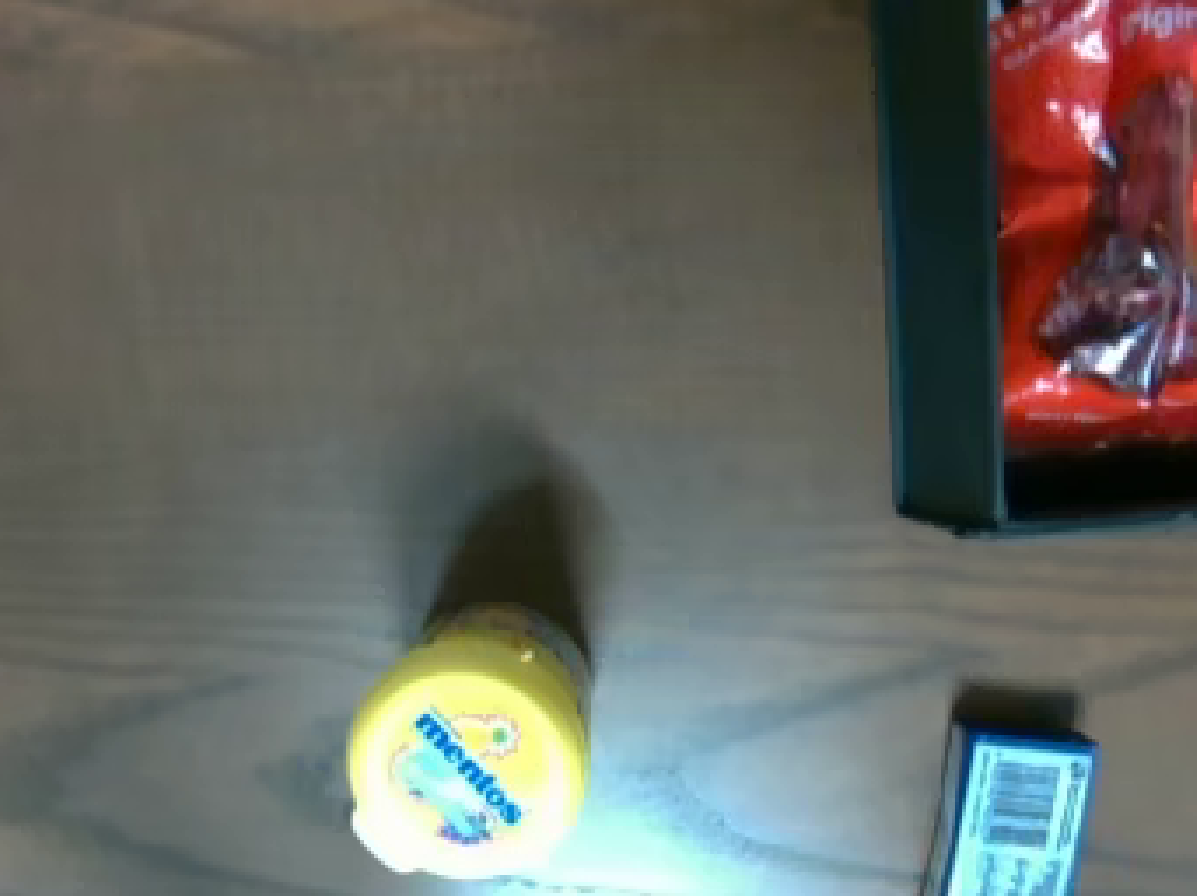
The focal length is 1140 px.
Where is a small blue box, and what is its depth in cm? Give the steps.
Location: (1016, 775)
Endpoints: (937, 842), (1074, 870)
Apparent size = √((1074 − 937)² + (870 − 842)²) = 140 px
Real size ≈ 4.1 cm
Distance = focal length × real size ÷ apparent size = 1140 × 4.1 ÷ 140 = 33.4 cm
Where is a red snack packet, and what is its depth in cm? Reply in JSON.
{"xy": [1181, 337], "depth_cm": 28.0}
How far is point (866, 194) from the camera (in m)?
0.33
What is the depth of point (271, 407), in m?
0.34
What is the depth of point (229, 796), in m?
0.36
